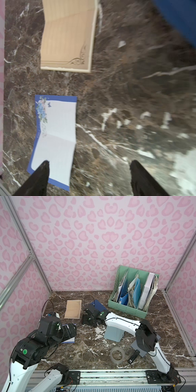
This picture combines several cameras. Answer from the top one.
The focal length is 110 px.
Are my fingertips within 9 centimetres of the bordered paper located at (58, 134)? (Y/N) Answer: N.
